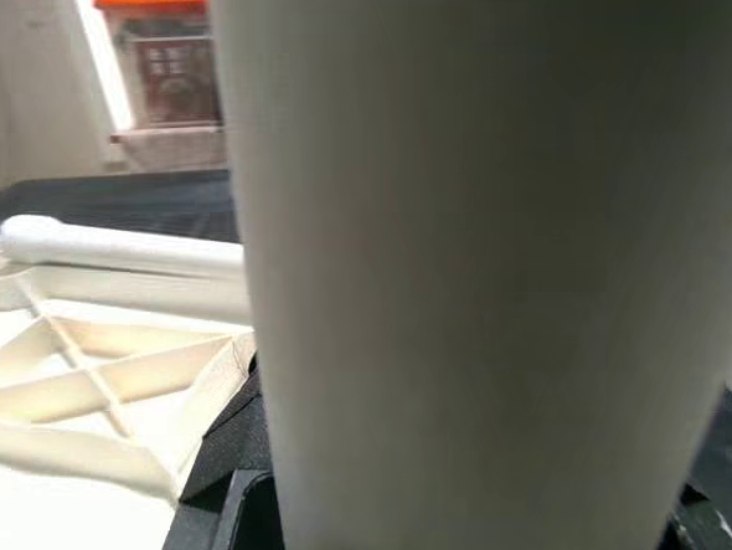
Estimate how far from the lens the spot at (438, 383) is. ~0.047 m
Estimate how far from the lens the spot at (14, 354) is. ~0.263 m
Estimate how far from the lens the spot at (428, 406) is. ~0.049 m
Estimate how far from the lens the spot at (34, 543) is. ~0.169 m
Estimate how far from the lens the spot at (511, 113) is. ~0.036 m
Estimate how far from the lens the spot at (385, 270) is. ~0.044 m
